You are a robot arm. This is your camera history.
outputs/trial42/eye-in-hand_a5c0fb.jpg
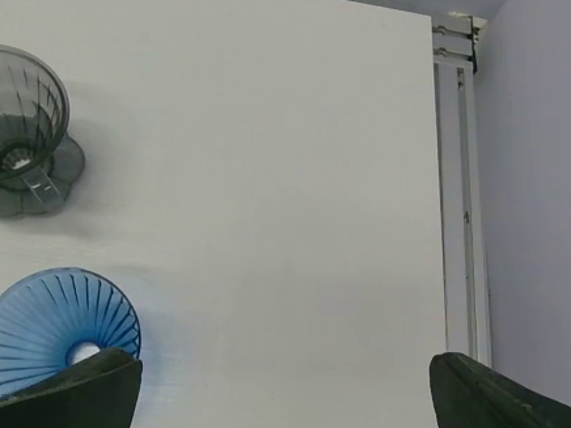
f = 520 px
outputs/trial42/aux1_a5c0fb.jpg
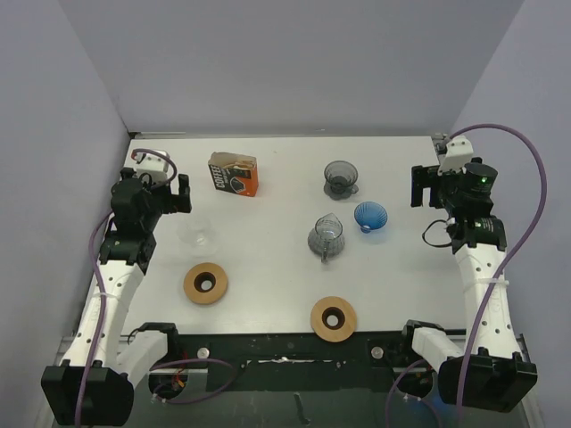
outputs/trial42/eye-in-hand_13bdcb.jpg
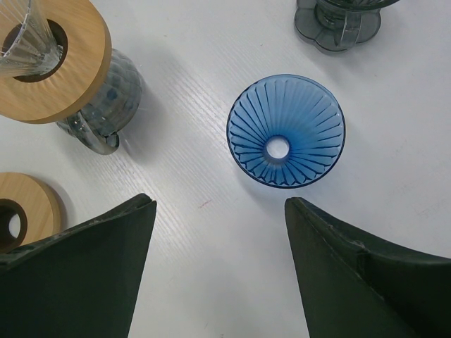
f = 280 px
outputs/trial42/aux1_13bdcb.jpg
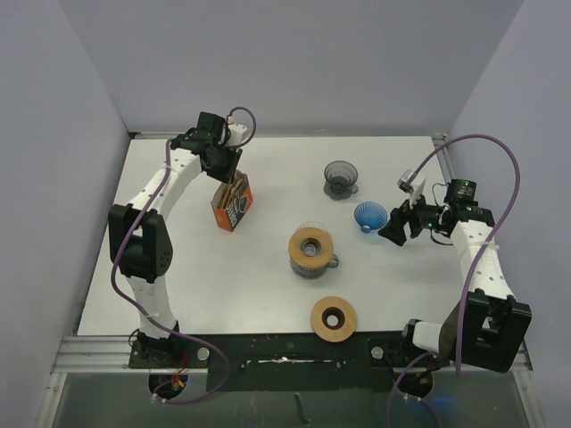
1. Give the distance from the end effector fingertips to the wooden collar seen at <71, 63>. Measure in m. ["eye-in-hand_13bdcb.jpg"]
about 0.171 meters
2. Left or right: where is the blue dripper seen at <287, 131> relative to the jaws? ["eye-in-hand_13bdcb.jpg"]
right
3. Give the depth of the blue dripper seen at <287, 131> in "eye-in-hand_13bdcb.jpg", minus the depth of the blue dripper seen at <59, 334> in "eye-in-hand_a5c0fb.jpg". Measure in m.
-0.082 meters
